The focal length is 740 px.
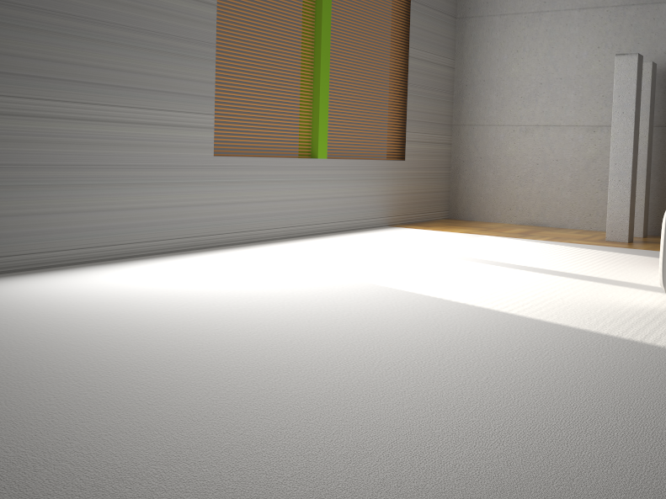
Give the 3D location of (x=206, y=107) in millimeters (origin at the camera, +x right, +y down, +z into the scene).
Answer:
(-892, -1008, 5256)

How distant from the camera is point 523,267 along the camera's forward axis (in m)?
4.92

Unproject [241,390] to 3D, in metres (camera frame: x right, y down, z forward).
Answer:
(-0.27, 0.42, 2.27)

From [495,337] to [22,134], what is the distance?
280 centimetres

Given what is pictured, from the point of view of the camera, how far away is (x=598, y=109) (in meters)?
7.51

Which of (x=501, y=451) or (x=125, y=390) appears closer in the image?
(x=501, y=451)

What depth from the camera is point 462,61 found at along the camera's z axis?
27.3ft

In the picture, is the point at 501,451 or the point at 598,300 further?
the point at 598,300

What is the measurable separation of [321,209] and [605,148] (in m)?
3.15

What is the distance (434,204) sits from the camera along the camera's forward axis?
27.1ft

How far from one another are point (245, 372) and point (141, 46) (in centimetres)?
299

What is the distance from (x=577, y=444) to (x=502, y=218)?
21.4ft

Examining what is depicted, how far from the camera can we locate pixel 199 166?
526 cm

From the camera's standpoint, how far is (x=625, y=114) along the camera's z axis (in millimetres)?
6462

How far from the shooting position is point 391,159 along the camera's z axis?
7.55 metres

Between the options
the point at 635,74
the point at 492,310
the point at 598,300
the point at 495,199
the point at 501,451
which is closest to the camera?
the point at 501,451

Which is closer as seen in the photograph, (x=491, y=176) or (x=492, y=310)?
(x=492, y=310)

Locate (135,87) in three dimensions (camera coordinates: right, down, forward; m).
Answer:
(-1.25, -1.03, 4.73)

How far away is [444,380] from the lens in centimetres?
240

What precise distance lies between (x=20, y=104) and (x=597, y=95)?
5.64 meters

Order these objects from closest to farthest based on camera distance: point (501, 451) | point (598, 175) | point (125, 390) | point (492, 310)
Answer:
point (501, 451) → point (125, 390) → point (492, 310) → point (598, 175)

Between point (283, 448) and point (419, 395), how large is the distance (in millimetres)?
556

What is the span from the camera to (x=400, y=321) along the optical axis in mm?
3232
